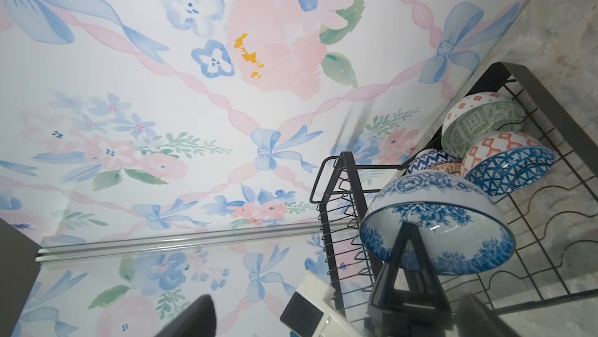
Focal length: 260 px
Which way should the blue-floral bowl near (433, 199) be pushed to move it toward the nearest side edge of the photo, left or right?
Right.
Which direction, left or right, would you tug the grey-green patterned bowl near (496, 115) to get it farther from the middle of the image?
Right.
